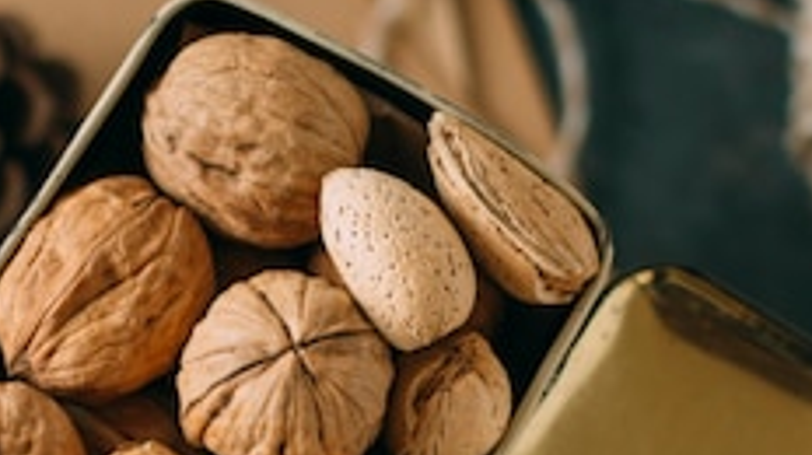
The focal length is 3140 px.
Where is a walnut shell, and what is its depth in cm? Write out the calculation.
Position in the image: (103, 292)
Edge pixels: (26, 379), (180, 204)
Apparent size = sqrt((180 - 26)^2 + (379 - 204)^2) = 233 px
True size ≈ 3.5 cm
Distance = focal length * true size / apparent size = 3140 * 3.5 / 233 = 47.2 cm
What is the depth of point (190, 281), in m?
0.479
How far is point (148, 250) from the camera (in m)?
0.474
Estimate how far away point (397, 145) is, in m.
0.483
